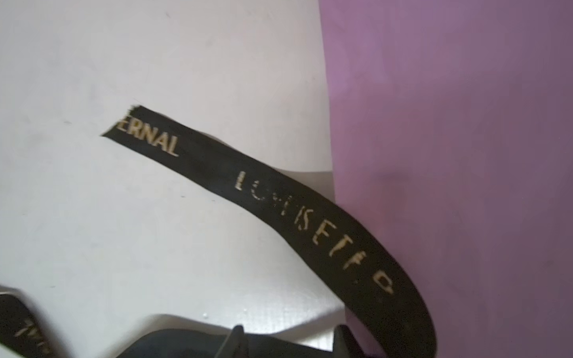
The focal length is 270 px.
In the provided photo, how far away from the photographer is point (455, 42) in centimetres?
11.4

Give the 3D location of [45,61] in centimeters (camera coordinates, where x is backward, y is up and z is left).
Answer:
(-18.9, 7.6, 16.7)

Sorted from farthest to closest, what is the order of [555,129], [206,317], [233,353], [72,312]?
[72,312] > [206,317] > [555,129] > [233,353]

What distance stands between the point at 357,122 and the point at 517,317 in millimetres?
101

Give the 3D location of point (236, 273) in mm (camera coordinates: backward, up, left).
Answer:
(-143, -48, 27)

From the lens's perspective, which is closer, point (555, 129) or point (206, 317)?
point (555, 129)

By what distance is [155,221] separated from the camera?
6.26 inches

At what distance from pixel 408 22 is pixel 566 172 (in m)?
0.085

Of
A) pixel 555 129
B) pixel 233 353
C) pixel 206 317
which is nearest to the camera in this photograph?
pixel 233 353

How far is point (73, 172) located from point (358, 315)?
0.637 feet

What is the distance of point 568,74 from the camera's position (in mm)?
102

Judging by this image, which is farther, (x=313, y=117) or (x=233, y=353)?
(x=313, y=117)

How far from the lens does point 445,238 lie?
4.46 inches

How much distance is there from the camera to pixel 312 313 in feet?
0.430

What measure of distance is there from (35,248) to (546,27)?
309 mm

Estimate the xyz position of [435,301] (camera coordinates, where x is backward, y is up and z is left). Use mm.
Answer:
(-115, -51, -66)

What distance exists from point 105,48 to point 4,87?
0.324 feet

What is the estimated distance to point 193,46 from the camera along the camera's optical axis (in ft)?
0.504

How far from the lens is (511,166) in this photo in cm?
10.7

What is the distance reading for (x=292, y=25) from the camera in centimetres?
13.7

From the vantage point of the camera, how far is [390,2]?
0.400 ft

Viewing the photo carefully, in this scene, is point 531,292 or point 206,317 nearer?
point 531,292

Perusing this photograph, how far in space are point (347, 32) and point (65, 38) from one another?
0.617 ft
